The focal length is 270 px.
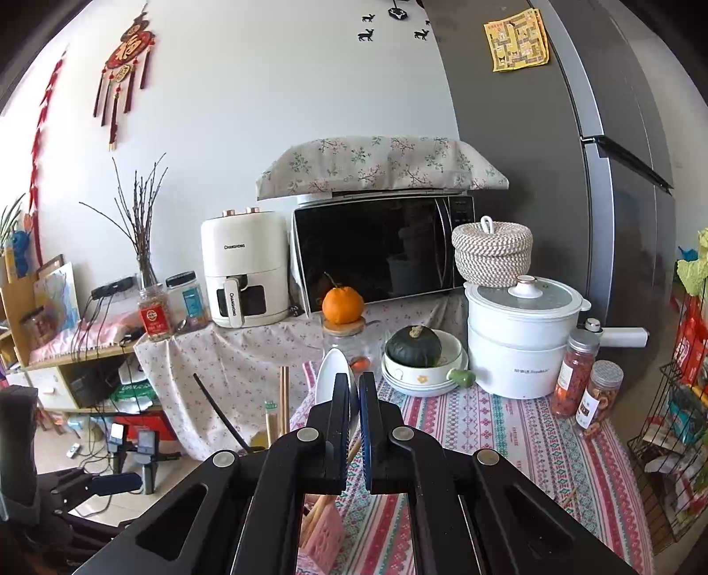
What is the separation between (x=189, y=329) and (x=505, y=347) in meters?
0.73

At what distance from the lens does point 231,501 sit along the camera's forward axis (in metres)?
0.05

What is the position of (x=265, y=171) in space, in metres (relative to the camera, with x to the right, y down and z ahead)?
(-0.177, -0.275, 0.465)

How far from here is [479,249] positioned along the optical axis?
0.43 m

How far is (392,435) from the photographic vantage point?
0.253ft

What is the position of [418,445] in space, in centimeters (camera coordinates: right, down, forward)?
(1.9, 4.0, 7.3)

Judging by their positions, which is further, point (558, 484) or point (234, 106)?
point (234, 106)

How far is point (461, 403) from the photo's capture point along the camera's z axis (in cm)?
44.3

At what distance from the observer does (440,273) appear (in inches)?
26.14

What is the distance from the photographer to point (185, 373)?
2.061 ft

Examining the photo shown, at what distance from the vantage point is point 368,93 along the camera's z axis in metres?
0.74

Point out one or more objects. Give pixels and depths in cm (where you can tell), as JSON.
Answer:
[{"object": "basket", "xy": [323, 535], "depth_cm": 18.9}, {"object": "squash", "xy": [414, 347], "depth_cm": 47.0}, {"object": "spoon", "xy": [330, 376]}]

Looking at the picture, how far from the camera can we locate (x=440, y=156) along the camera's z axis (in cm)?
54.1

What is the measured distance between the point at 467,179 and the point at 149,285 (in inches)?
40.03

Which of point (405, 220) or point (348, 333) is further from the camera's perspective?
point (405, 220)

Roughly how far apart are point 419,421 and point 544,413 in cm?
22.7

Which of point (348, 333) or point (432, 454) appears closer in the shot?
point (432, 454)

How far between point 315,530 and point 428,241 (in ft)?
2.02
